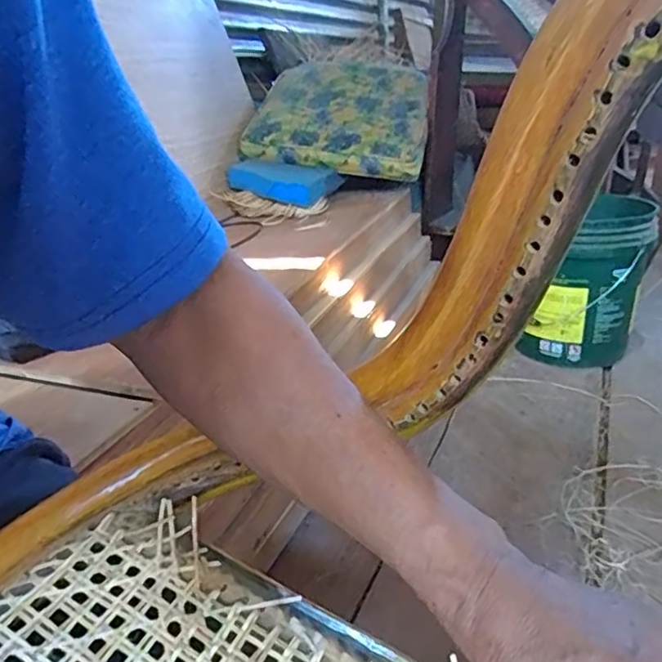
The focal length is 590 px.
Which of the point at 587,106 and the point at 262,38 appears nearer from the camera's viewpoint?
the point at 587,106

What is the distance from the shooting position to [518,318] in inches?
10.81

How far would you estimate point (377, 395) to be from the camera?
0.331 meters

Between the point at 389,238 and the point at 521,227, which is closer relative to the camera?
the point at 521,227

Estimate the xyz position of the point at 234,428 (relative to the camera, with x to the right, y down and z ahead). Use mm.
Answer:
(-48, 49, 295)

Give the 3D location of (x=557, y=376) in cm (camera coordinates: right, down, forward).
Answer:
(48.9, 9.8, 127.1)

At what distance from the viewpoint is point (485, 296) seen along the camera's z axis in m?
0.282

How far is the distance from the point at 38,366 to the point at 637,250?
3.618 ft

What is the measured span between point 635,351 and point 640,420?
12.06 inches

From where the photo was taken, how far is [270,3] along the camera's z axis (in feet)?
6.866

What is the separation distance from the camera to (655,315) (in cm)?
153.7

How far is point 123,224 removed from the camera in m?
0.251

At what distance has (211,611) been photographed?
0.310 m

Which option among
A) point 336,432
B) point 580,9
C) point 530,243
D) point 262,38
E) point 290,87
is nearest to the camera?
point 580,9

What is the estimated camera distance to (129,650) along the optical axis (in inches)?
11.51

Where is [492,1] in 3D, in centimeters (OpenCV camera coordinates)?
(39.8, -81.3, 145.3)

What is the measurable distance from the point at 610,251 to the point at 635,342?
323mm

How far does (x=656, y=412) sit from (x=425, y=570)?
3.357 ft

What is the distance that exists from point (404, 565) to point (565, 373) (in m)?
1.118

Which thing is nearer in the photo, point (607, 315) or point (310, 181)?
point (607, 315)

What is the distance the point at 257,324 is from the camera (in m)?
0.296

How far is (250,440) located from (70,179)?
0.144m

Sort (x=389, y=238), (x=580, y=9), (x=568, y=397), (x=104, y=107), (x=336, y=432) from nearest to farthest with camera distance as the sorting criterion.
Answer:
1. (x=580, y=9)
2. (x=104, y=107)
3. (x=336, y=432)
4. (x=568, y=397)
5. (x=389, y=238)
